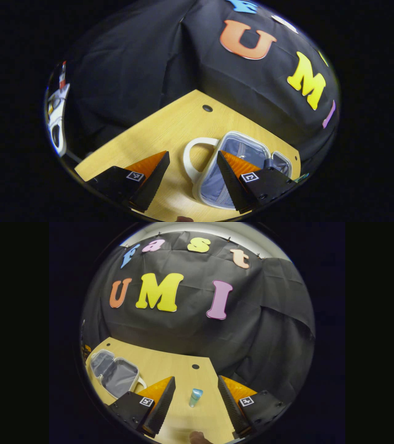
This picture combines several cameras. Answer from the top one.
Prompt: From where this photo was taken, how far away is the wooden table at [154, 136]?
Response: Approximately 22.3 cm.

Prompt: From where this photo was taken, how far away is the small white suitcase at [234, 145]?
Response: Approximately 22.7 cm.

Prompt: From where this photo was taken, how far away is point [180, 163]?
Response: Approximately 19.3 cm.

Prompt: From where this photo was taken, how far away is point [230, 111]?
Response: Approximately 47.9 cm.

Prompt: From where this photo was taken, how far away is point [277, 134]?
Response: Approximately 45.4 cm.

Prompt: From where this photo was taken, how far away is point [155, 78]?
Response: Approximately 48.3 cm.

